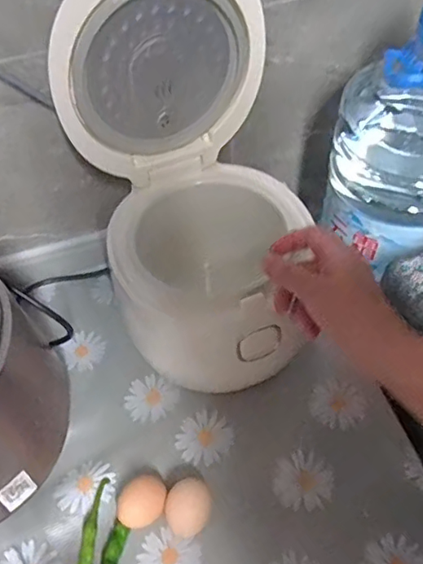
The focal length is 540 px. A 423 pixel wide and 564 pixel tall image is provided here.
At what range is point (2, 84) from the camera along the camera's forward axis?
50.0 centimetres

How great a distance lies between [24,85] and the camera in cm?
49.9

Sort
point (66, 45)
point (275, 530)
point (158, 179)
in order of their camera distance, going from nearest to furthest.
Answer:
point (66, 45), point (275, 530), point (158, 179)

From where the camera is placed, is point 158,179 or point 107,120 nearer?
point 107,120

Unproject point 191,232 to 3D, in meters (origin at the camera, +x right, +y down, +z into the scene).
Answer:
(-0.022, -0.054, 0.610)

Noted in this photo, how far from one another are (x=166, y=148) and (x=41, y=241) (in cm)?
19.8

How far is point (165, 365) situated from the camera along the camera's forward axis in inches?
21.74

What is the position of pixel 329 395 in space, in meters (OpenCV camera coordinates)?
(0.126, 0.122, 0.567)

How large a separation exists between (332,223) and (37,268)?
1.161ft

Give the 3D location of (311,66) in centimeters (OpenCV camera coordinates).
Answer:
(10.8, -23.0, 60.9)

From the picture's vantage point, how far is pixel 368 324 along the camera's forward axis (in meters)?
0.38

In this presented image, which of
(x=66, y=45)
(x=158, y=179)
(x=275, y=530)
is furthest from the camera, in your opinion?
(x=158, y=179)

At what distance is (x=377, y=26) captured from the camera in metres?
0.60

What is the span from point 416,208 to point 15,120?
401 millimetres

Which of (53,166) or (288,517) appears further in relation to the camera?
(53,166)

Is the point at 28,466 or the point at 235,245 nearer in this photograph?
the point at 28,466

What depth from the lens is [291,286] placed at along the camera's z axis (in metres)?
0.41

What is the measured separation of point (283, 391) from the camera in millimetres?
567

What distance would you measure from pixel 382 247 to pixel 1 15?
0.42 m

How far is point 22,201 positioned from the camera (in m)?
0.60

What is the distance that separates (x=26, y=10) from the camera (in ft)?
1.53

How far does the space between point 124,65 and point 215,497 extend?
40.6 cm

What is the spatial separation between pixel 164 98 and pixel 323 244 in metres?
0.21
